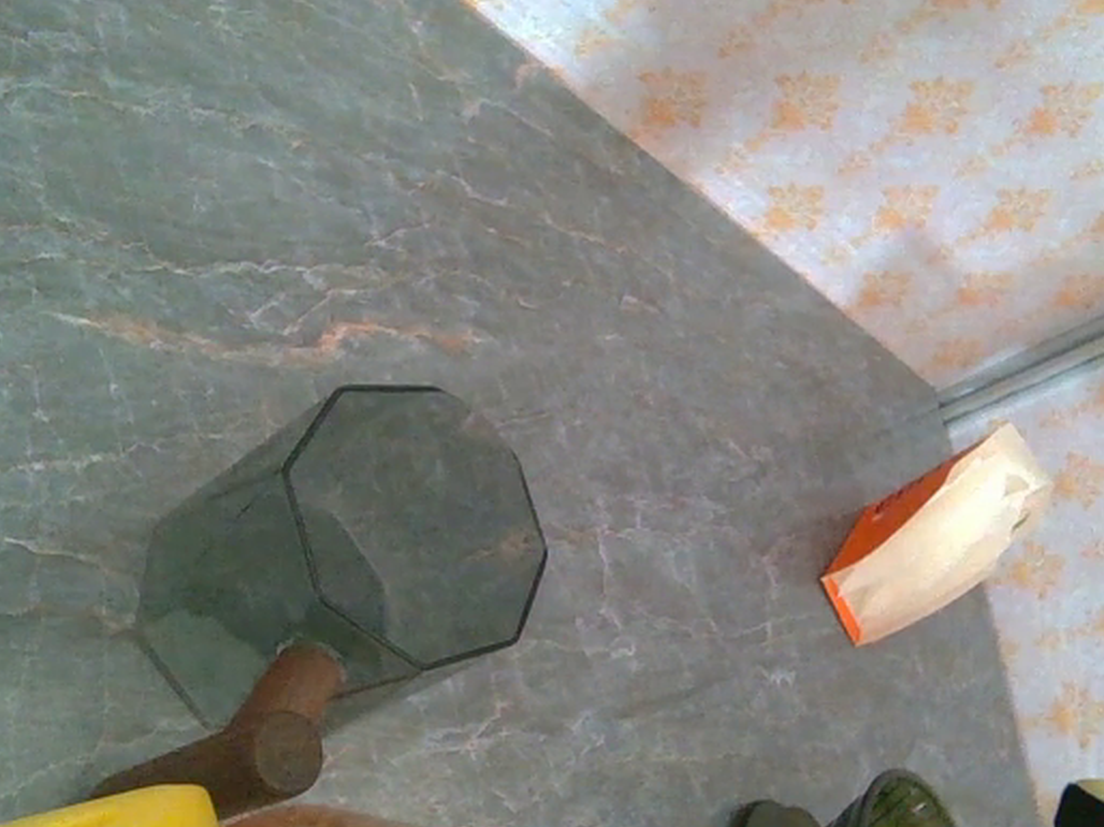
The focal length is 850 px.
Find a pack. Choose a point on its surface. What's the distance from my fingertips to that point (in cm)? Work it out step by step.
Where the fingertips would meet: pixel (631, 826), depth ≈ 9.4 cm
Pack: pixel (937, 533), depth ≈ 54.9 cm
Ahead = object depth - fingertip depth = 54.9 - 9.4 = 45.5 cm
Right of the fingertips ≈ 20.5 cm
Down from the fingertips ≈ -2.2 cm
Distance = √(ahead² + right² + down²) = √(45.5² + 20.5² + (-2.2)²) = 50.0 cm
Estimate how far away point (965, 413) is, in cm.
89.8
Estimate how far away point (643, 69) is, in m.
0.56
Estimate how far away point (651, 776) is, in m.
0.39
